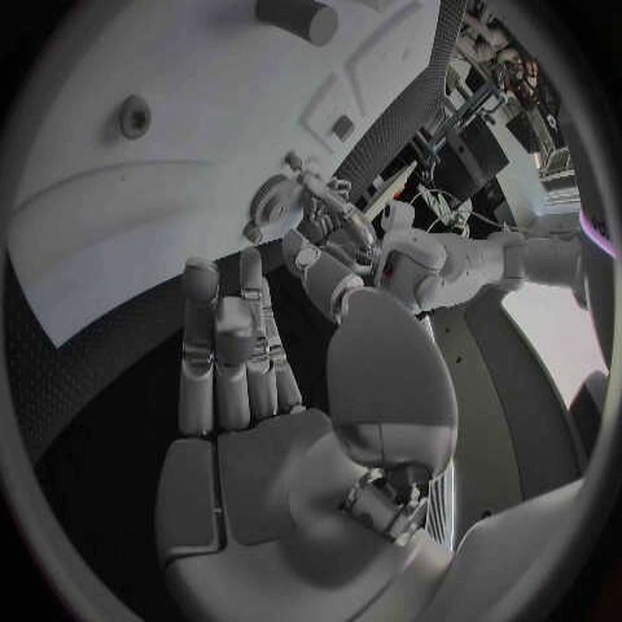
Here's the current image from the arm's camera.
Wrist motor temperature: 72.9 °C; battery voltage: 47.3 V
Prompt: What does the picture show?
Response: A fisheye view from a robot's wrist shows its open grey hand in front, another robot hand and arm beyond it, and a pale surface with a few small objects on it.

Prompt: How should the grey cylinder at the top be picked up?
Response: Close the fingers gently around its curved sides and lift it straight up.

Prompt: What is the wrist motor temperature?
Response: The wrist motor temperature is 72.9 °C.

Prompt: From the camera, how far is the point at (275, 201)?
Response: 7.2 in

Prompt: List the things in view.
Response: Two robot hands, a robot arm, a pale surface, a grey cylinder, a small round part, cables.

Prompt: If I'm looking through this camera, how far away is the spot at (347, 125)?
Response: 6.4 in

